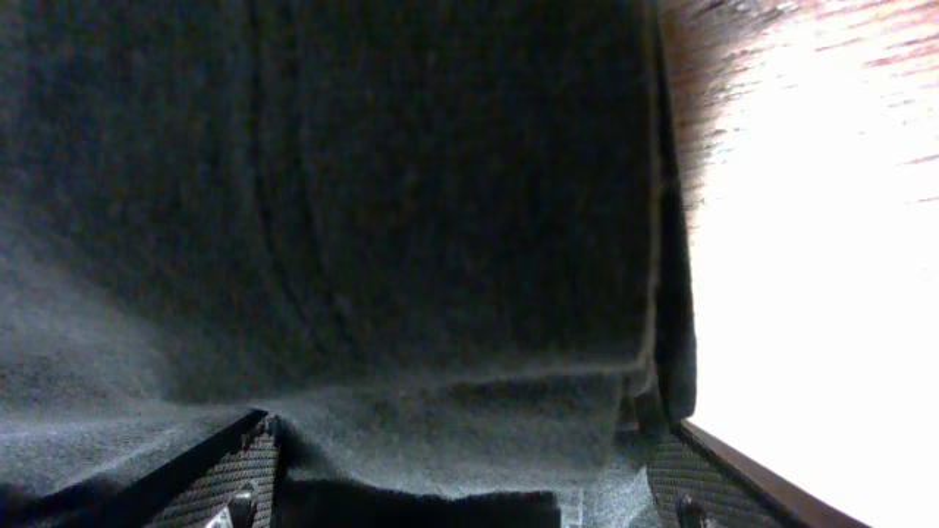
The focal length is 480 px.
the fabric seen at x=330, y=188 lateral side: left
EE-frame vertical error the fabric seen at x=330, y=188: 0.052 m up
